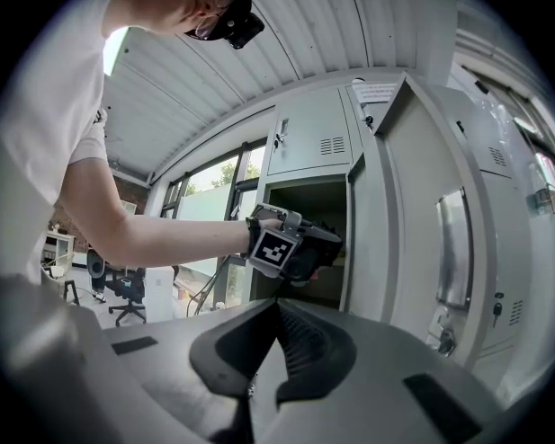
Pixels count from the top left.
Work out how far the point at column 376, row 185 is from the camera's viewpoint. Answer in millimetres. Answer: 174
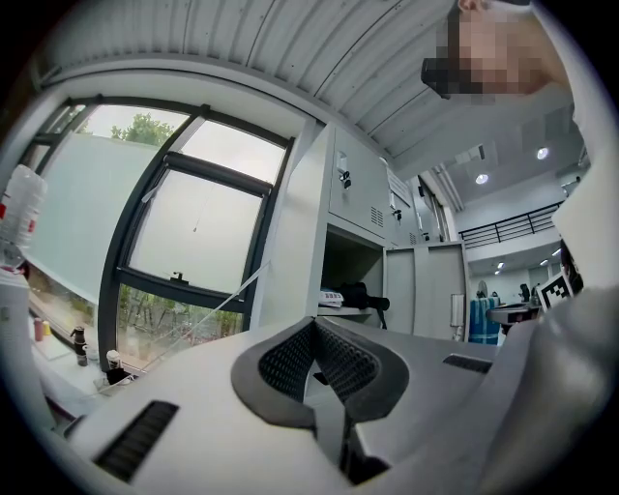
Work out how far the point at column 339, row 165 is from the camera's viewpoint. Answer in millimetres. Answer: 434
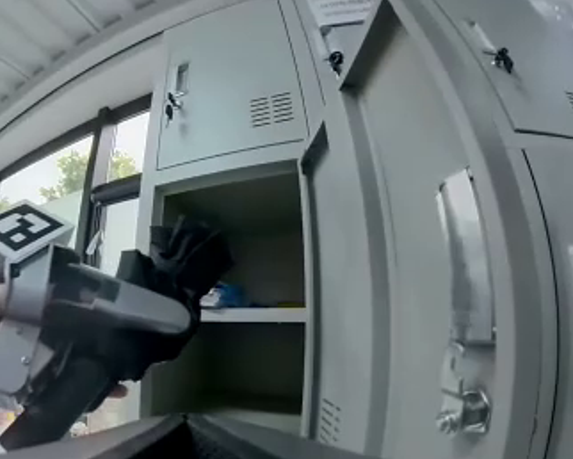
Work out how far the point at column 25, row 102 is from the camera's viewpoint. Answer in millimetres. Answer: 1274
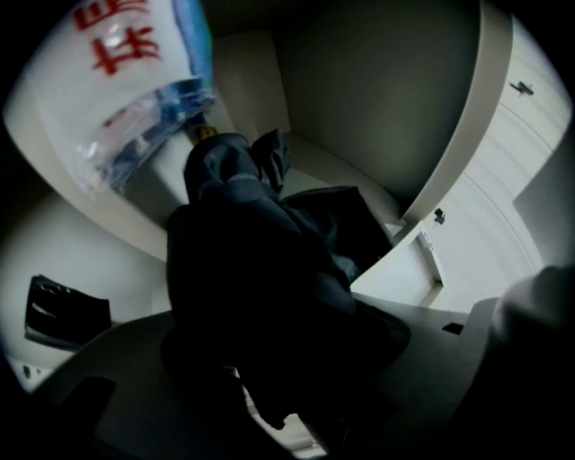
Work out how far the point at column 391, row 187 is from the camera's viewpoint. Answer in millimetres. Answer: 173
